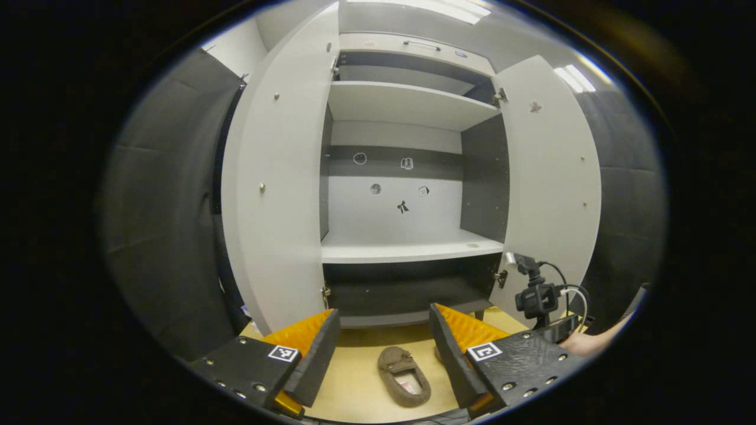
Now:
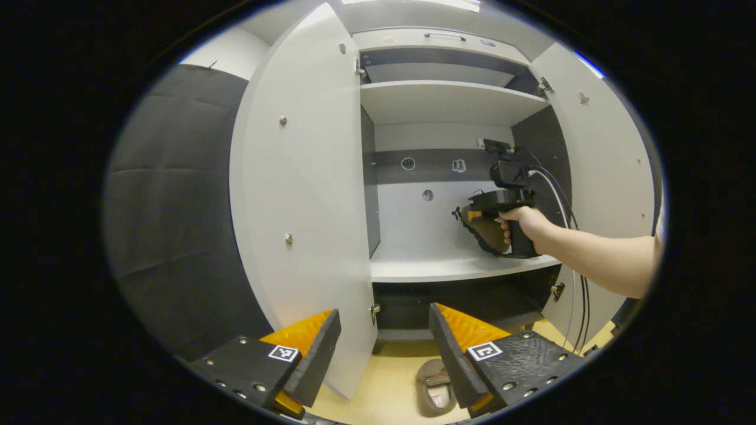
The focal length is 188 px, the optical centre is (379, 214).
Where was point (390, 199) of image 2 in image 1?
[339, 190]
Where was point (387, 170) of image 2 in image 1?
[340, 163]
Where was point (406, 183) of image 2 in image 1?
[356, 176]
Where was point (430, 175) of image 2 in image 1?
[379, 170]
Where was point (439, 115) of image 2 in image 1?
[395, 116]
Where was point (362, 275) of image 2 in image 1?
[314, 257]
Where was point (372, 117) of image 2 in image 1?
[333, 113]
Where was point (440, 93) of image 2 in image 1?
[401, 96]
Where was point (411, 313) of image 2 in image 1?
[360, 300]
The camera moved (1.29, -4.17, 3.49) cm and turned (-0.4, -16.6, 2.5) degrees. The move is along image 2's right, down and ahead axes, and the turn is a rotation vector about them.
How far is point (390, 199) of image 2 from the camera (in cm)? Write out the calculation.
Match in image 1: (339, 190)
Lens distortion: small
Corrected for the turn = (339, 190) rotated by (0.4, 16.6, -2.5) degrees = (393, 190)
Parallax in y = 190 − 199 = -9 px, too small to triangulate
Estimated depth ≈ 63.8 cm
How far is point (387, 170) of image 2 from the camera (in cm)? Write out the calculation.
Match in image 1: (340, 163)
Lens distortion: too large to triangulate
Estimated depth ≈ 62.6 cm
